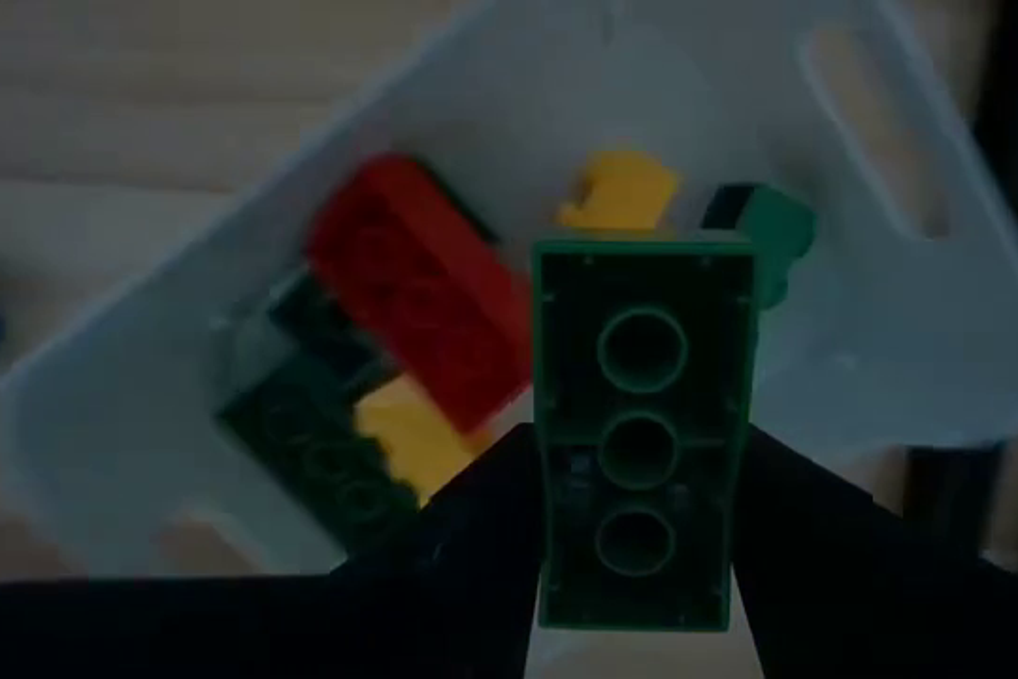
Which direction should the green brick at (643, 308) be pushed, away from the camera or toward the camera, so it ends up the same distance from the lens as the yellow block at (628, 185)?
Away from the camera
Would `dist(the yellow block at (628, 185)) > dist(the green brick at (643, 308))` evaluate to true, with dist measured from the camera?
Yes
